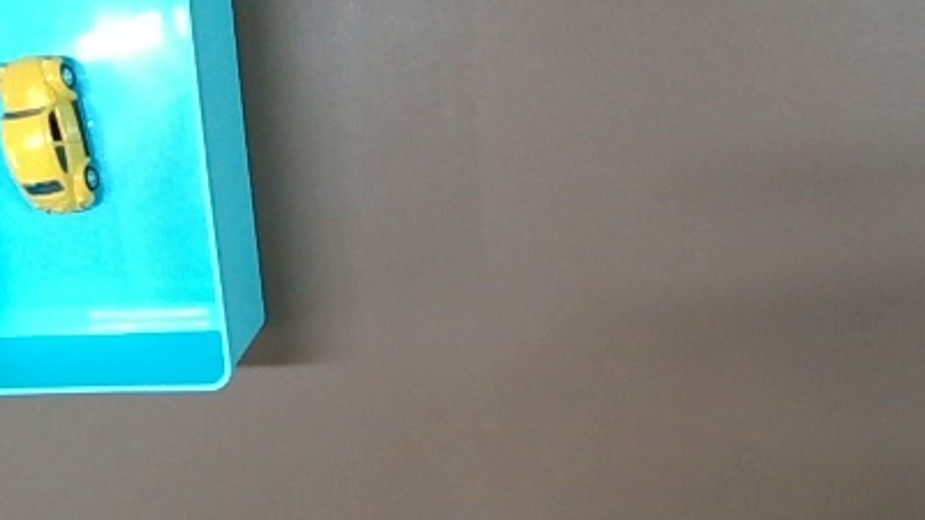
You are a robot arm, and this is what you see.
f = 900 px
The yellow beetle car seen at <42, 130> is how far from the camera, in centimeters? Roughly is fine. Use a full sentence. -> The camera is separated from the yellow beetle car seen at <42, 130> by 58 centimeters.
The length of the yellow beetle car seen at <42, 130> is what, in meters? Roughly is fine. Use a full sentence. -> The object referred to as the yellow beetle car seen at <42, 130> is roughly 0.10 meters long.
